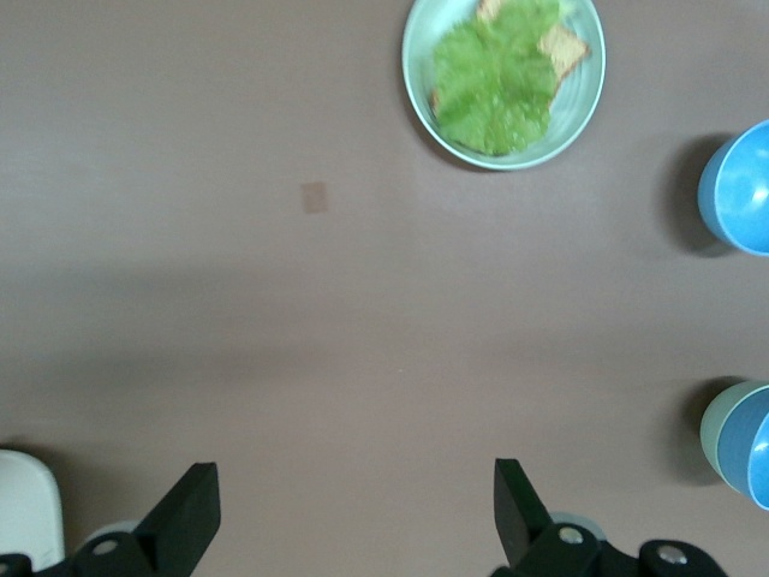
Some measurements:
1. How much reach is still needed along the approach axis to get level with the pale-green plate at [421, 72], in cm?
around 30.2 cm
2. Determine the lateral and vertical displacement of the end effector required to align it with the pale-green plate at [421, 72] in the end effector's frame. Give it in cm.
right 4.1 cm, up 24.8 cm
